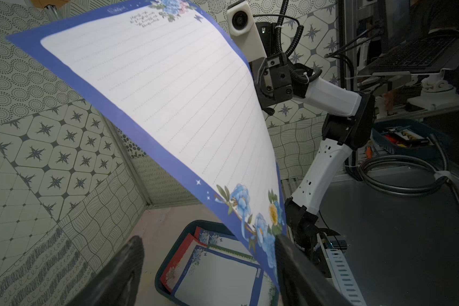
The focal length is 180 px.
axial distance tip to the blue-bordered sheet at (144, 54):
2.8 inches
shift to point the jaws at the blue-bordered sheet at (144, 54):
left: 1.7 inches, up: 3.2 inches
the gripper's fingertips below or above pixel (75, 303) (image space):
above
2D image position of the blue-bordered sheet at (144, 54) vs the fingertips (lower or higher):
higher
